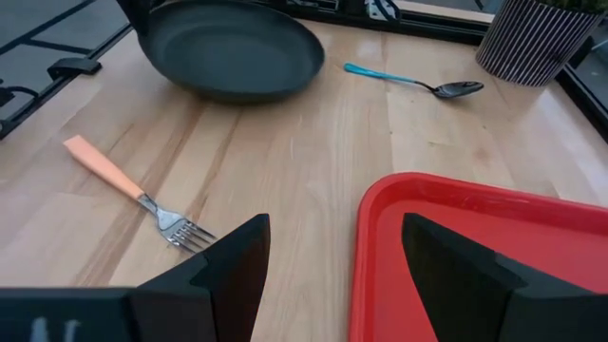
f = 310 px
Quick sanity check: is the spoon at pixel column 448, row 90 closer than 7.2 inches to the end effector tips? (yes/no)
No.
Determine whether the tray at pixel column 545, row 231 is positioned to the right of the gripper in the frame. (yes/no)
Yes.
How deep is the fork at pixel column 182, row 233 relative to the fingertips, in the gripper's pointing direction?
5.0 inches.
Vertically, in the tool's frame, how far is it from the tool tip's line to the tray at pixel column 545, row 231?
4.0 inches down.
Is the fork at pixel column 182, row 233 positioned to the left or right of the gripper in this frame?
Left.
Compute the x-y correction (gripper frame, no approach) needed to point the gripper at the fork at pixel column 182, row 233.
4.5 inches left; 3.3 inches down.
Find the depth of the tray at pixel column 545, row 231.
11.5 inches.
